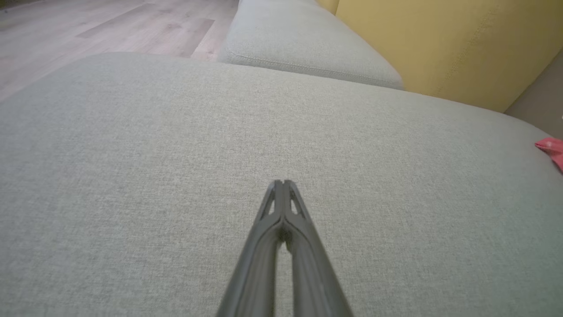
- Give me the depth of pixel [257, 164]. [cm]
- Around 21.1 centimetres.
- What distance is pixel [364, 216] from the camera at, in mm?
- Around 193 millimetres.
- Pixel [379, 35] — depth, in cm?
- Around 86.1 centimetres.
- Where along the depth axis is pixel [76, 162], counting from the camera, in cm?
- Around 18.1 centimetres.
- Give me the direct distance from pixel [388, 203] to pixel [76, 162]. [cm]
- Around 28.5 centimetres.
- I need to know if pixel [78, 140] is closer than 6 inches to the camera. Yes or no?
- No.
